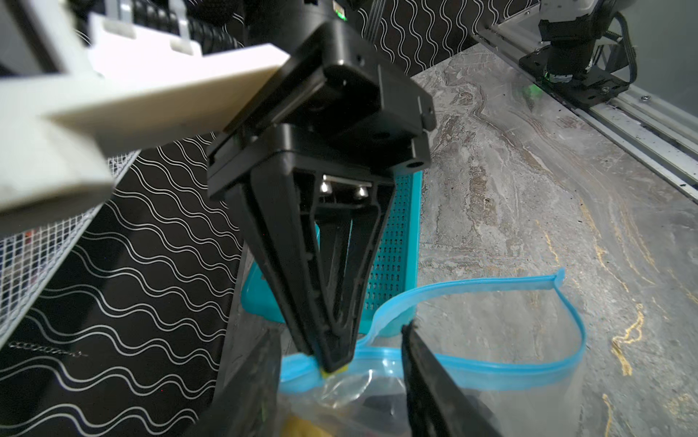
To line the gripper up with the yellow slider at (327, 375), it should move 0.2 inches left and 0.6 inches down.
